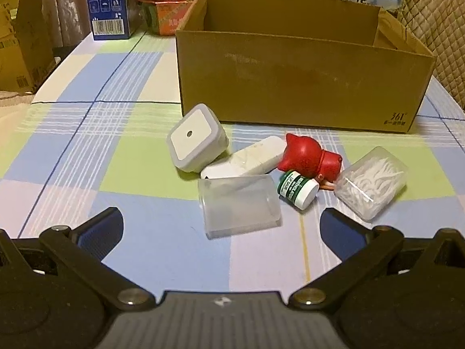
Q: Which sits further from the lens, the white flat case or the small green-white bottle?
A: the white flat case
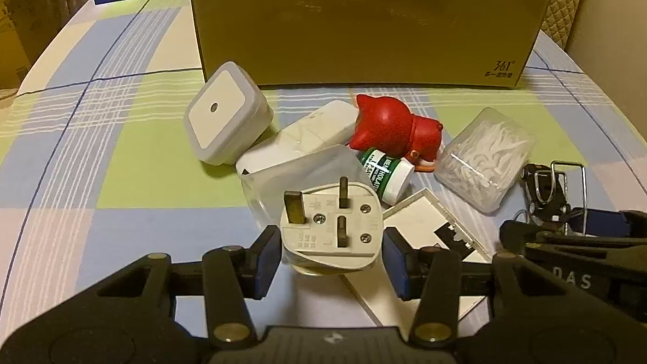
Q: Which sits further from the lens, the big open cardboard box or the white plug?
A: the big open cardboard box
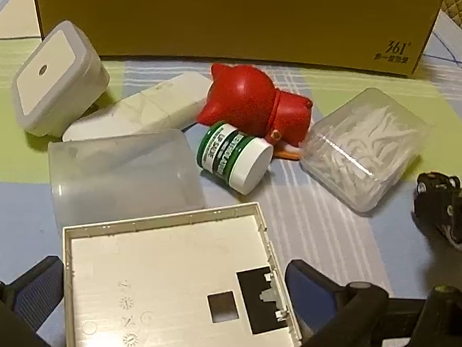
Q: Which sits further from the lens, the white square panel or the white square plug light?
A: the white square plug light
